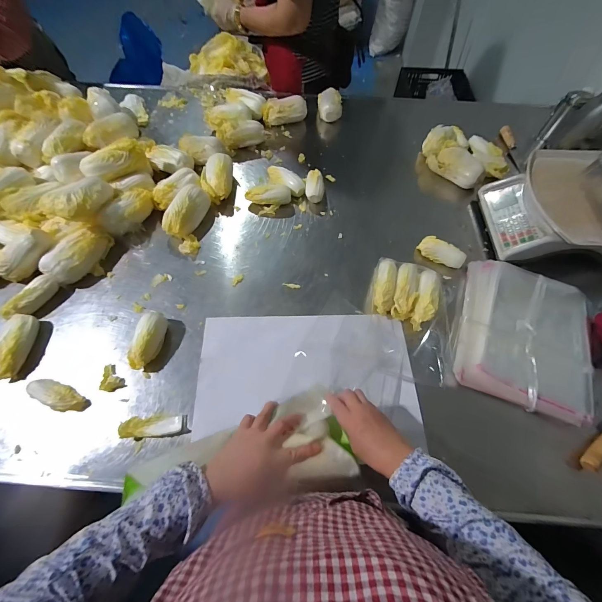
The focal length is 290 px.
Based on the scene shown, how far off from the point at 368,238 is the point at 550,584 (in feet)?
2.09

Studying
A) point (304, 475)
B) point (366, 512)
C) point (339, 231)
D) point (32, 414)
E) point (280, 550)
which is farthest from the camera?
point (339, 231)

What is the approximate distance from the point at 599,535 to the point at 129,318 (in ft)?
3.12

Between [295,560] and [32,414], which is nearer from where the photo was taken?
[295,560]

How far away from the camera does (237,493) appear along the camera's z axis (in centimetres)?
37.9

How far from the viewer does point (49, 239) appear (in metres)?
0.65

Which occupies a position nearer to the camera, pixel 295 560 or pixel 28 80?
pixel 295 560

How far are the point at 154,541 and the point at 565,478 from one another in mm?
673

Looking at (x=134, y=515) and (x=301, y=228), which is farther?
(x=301, y=228)

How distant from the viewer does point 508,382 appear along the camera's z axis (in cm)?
56.3

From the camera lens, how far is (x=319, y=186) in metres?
0.78

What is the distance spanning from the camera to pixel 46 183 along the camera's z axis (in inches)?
29.42

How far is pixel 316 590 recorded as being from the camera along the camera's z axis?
0.20 m

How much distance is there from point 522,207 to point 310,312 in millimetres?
580

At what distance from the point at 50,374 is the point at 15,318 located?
13.4 centimetres

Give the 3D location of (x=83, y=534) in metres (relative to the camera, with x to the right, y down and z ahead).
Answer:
(-0.237, 0.255, 0.318)

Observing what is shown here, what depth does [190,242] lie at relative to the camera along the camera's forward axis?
0.72m

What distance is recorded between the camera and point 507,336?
0.60 m

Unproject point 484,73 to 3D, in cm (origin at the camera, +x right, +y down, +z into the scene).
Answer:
(95.5, -118.5, 151.9)

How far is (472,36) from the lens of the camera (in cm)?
168.7

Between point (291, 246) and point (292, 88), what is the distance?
709mm

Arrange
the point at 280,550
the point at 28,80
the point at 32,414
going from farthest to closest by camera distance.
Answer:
the point at 28,80 → the point at 32,414 → the point at 280,550

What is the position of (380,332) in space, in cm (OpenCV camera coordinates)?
(17.3, 7.0, 63.4)
